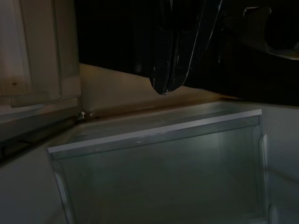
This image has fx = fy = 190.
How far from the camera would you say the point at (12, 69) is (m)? ~0.312 metres
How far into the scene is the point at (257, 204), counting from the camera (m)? ~0.445 metres
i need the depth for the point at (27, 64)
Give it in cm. ~32.9 centimetres
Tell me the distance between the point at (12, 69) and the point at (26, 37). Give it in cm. ~6.4 centimetres
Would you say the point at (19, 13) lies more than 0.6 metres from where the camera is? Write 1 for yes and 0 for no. 0
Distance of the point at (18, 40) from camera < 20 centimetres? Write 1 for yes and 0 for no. 0
